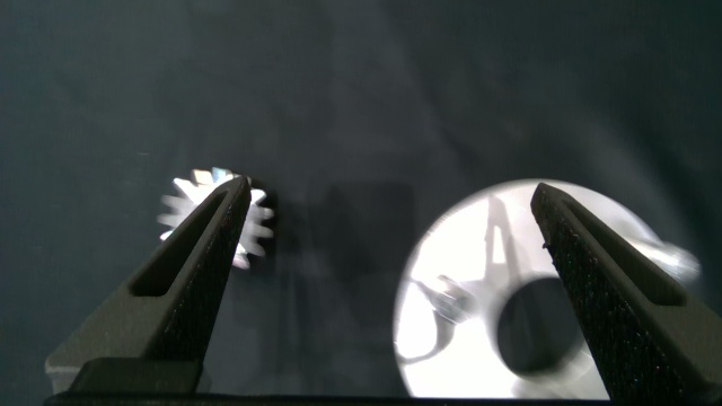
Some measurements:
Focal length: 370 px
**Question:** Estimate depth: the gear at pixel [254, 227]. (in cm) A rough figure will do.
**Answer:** 16

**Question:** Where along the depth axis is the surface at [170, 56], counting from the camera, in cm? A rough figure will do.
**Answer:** 17

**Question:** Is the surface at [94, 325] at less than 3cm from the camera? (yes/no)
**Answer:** no

